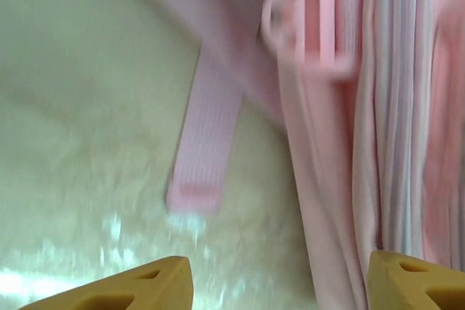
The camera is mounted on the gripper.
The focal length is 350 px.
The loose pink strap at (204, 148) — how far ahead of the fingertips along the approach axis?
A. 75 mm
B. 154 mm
A
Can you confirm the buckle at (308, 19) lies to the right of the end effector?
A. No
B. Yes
B
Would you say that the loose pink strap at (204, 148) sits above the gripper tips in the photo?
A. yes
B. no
A
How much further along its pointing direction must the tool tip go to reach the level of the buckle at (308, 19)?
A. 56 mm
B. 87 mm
A
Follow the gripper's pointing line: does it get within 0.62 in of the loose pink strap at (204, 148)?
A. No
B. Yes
A
